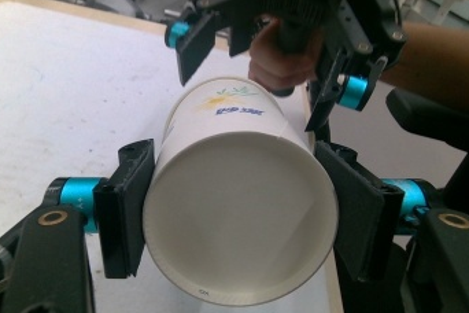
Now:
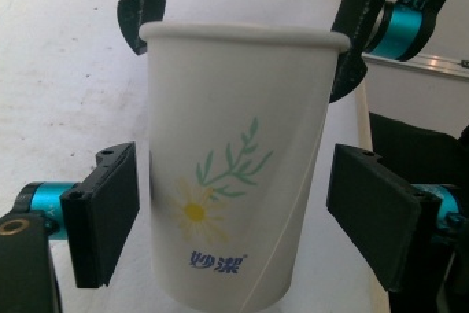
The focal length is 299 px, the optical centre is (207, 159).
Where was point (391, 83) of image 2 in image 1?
hidden
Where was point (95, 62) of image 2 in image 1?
[99, 140]
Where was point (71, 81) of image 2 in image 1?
[75, 153]
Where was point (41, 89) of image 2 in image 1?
[47, 156]
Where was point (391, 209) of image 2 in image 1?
on the gripper
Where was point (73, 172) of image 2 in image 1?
hidden
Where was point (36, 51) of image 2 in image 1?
[47, 125]
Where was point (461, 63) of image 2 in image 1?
hidden
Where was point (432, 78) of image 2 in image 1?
hidden
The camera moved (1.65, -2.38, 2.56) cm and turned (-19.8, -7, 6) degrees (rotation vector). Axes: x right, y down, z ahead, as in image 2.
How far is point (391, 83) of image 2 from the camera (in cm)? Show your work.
In image 1: hidden, so can't triangulate
Depth: about 99.2 cm
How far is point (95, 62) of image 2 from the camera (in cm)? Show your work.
In image 1: (99, 140)
Lens distortion: small
Corrected for the turn = (99, 140) rotated by (19.8, 7, -6) degrees = (125, 43)
Shift in x = 125 - 95 = 30 px
Pixels from centre = 125 - 207 = -82 px
Depth = (focal length * move right - pixels from centre * move ahead) / shift = (299 * 1.65 - (-82) * 2.56) / 30 = (493.35 - (-209.92)) / 30 = 703.27 / 30 = 23.4 cm
